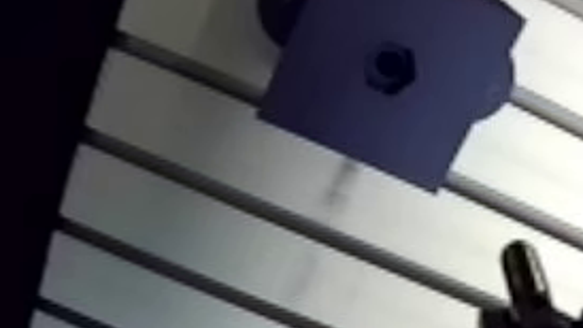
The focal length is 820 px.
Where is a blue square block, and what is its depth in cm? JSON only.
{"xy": [420, 120], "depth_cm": 29.7}
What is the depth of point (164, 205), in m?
0.384
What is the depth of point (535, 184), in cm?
38.4
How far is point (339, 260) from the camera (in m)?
0.398
